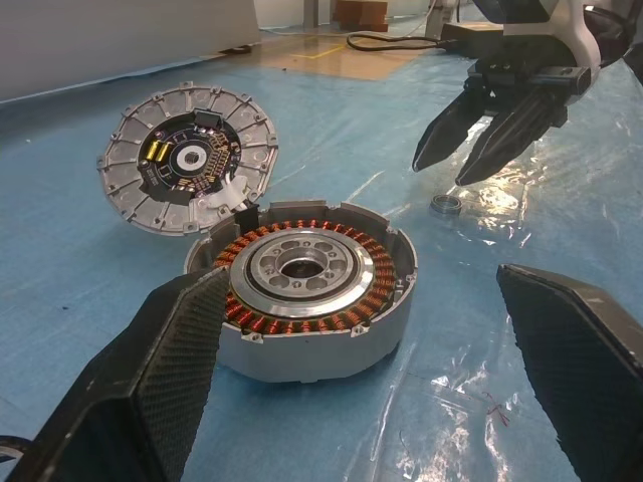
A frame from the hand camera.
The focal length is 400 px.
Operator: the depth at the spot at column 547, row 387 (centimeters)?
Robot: 8.2 cm.
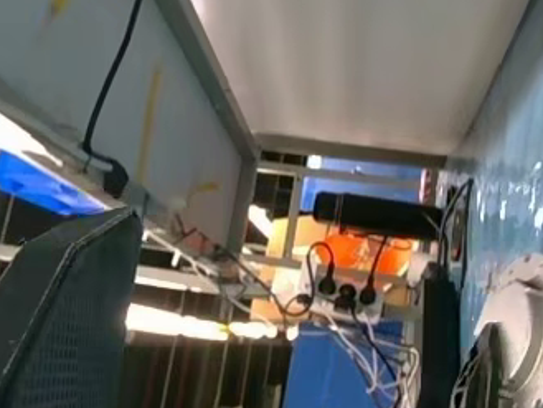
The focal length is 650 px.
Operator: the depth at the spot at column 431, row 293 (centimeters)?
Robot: 90.1 cm.
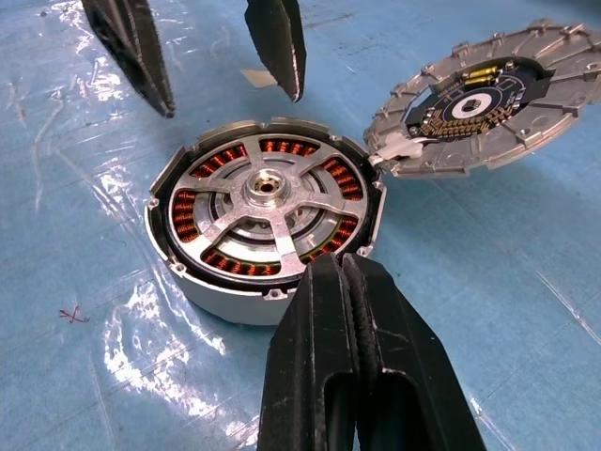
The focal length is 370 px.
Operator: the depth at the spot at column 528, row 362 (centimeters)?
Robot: 14.0 cm.
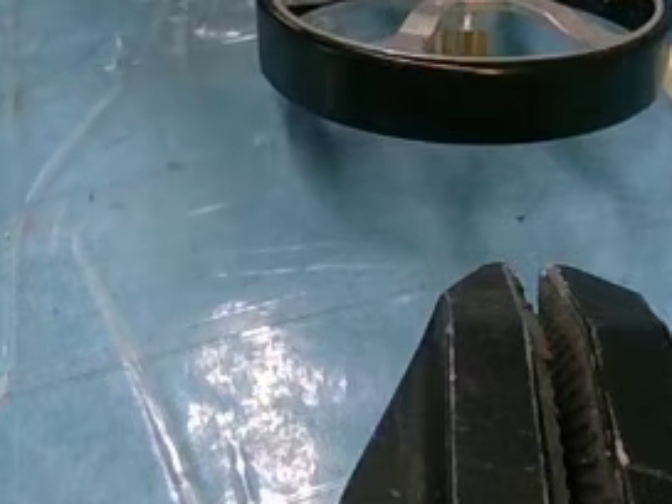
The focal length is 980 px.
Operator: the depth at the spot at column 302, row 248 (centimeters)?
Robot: 18.4 cm.
